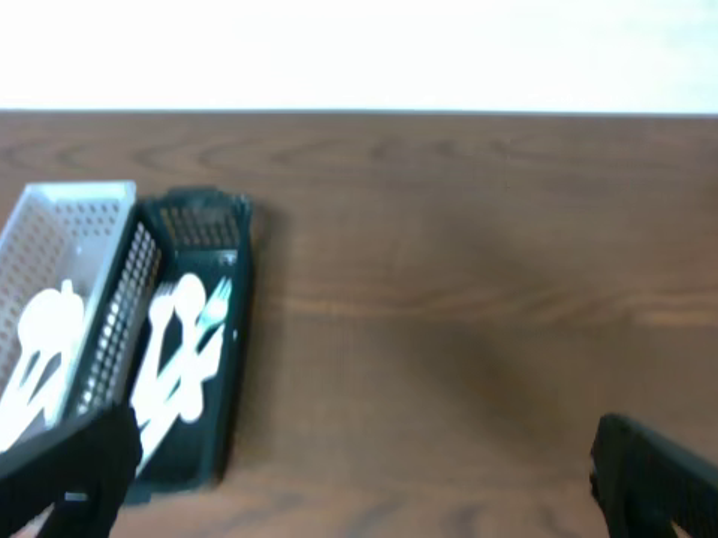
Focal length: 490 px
The actual distance between the surface at (x=201, y=322) and the surface at (x=697, y=90) is close to 28.5 in.
From the viewpoint of this photo, the surface at (x=620, y=483) is 3.4 in away.
The direct distance between the surface at (x=14, y=402) and the surface at (x=382, y=507) works out to 14.4 in.
